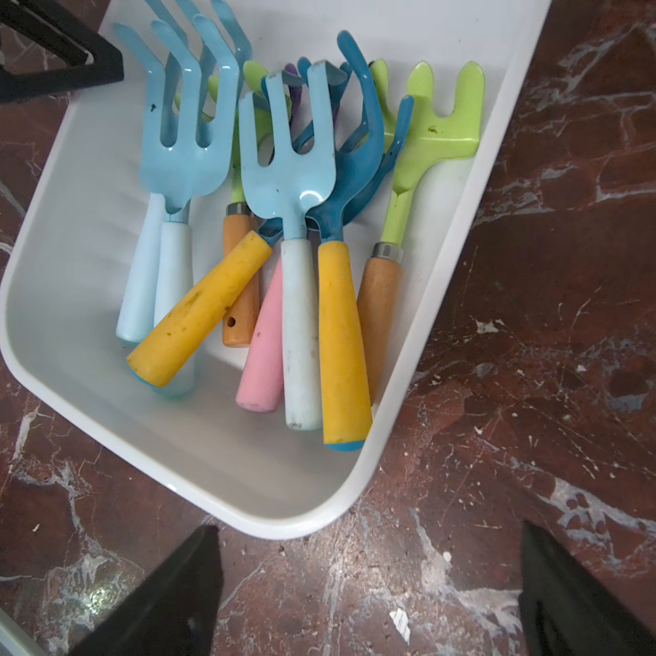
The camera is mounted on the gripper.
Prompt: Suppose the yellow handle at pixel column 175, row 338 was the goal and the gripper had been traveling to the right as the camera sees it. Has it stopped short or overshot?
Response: overshot

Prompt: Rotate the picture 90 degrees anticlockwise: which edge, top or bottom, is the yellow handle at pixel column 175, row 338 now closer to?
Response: bottom

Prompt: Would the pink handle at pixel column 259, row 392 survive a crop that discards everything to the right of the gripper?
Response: yes

